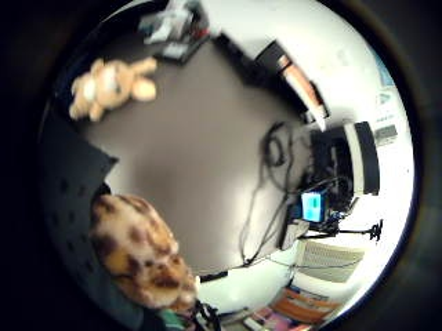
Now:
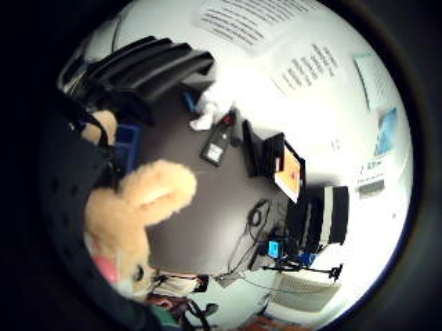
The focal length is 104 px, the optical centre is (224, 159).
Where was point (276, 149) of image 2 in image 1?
[275, 53]
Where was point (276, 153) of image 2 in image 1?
[276, 55]
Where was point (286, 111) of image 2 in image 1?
[267, 12]
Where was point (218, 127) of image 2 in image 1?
[182, 35]
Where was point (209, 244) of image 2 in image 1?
[185, 212]
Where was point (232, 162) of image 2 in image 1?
[208, 63]
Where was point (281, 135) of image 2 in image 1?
[274, 41]
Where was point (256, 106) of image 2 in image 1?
[228, 14]
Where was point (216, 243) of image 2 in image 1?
[202, 207]
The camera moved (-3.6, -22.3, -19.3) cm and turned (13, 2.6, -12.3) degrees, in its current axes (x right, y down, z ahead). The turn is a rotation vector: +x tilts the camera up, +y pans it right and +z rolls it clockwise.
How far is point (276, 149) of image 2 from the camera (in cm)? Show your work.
Same point in image 1: (275, 53)
Lens distortion: too large to triangulate
Estimated depth ≈ 51.3 cm
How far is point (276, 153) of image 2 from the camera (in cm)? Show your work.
Same point in image 1: (276, 55)
Lens distortion: too large to triangulate
Estimated depth ≈ 50.3 cm
